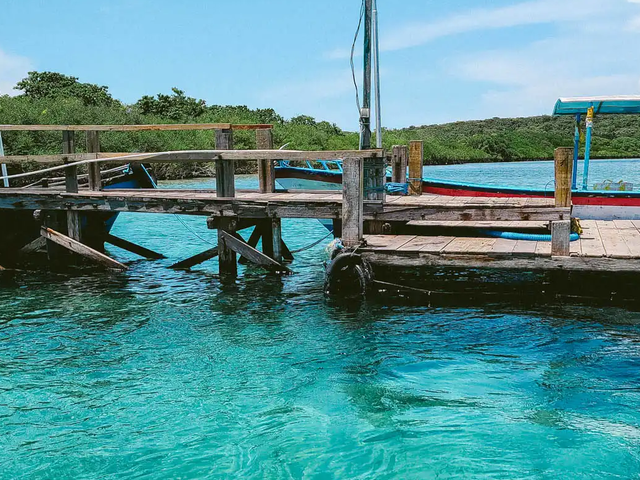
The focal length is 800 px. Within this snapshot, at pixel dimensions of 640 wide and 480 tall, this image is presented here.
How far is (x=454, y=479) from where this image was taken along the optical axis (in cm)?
610

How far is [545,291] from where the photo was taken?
1226 cm

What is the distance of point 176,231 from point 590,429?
916 inches

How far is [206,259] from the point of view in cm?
1717

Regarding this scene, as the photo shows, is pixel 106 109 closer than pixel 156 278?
No

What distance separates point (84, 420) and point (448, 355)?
14.4ft

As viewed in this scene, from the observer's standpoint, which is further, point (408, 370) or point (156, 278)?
point (156, 278)

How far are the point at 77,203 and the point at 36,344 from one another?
5.07 m

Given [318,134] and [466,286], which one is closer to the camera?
[466,286]

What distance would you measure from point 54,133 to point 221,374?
4432cm

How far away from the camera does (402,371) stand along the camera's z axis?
9.08 metres

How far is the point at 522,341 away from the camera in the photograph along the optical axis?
10230 mm

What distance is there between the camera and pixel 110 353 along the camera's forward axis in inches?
403

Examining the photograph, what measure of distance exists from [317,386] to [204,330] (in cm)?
321

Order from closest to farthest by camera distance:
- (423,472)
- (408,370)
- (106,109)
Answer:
(423,472)
(408,370)
(106,109)

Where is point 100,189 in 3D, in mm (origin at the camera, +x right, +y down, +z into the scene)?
(-4469, -1003, 16666)

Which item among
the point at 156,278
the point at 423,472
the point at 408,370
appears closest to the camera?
the point at 423,472

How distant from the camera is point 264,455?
22.0 ft

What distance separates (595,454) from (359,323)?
5345mm

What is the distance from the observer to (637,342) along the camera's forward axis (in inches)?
395

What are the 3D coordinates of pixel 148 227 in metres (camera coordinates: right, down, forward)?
(-6.60, -0.44, 31.43)

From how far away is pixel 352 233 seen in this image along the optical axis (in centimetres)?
1252

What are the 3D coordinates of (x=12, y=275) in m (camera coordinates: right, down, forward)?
(-6.16, 0.73, 16.30)
